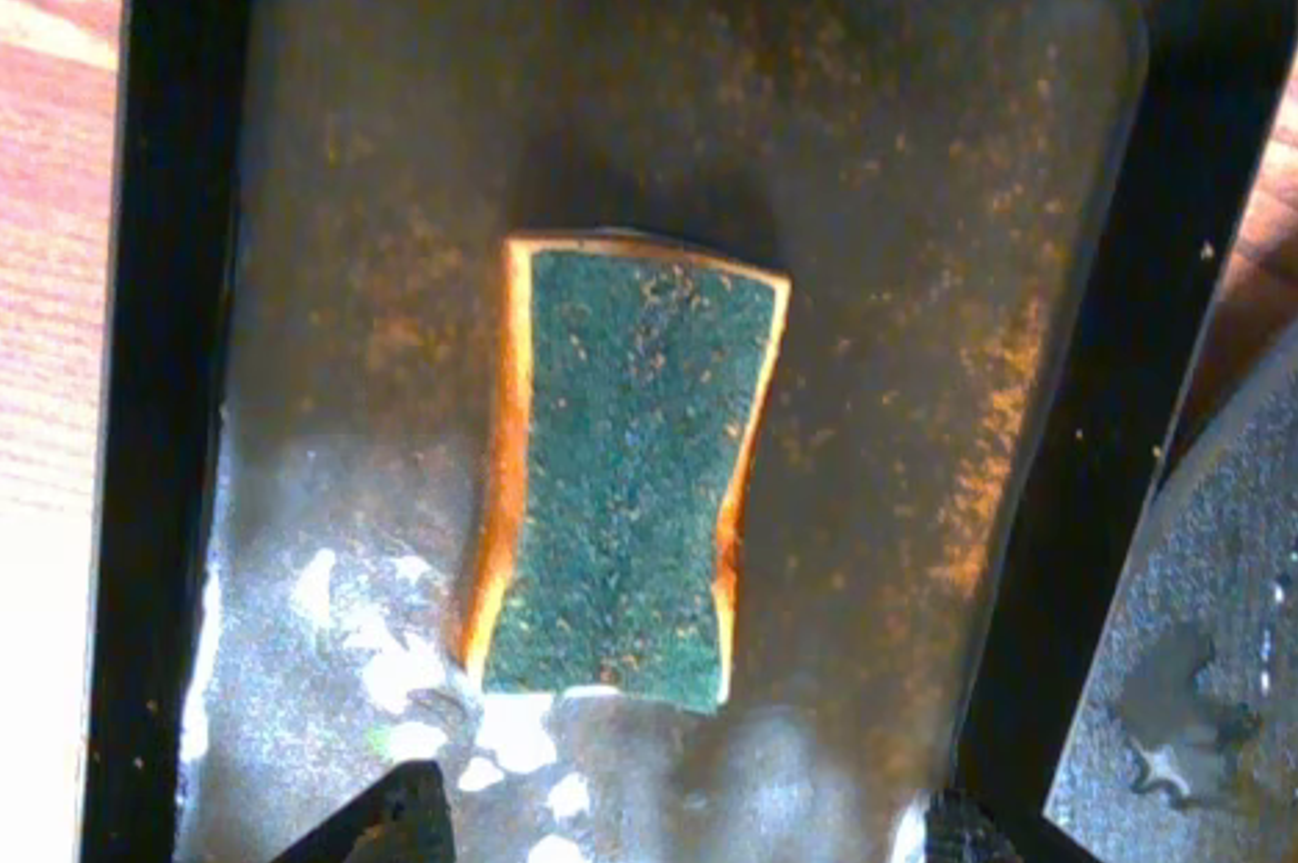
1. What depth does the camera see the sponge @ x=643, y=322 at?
Around 16.3cm.
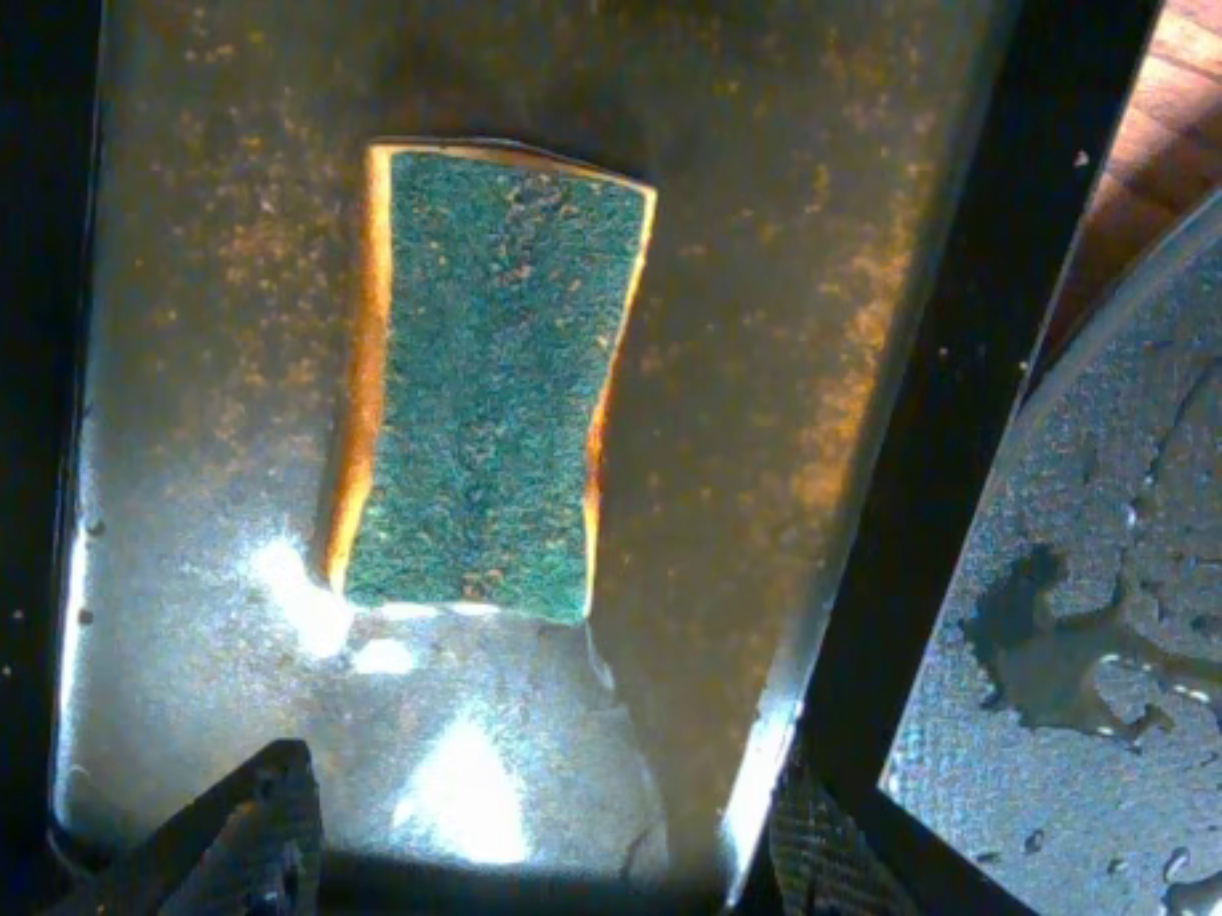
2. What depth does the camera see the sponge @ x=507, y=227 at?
Around 15.4cm.
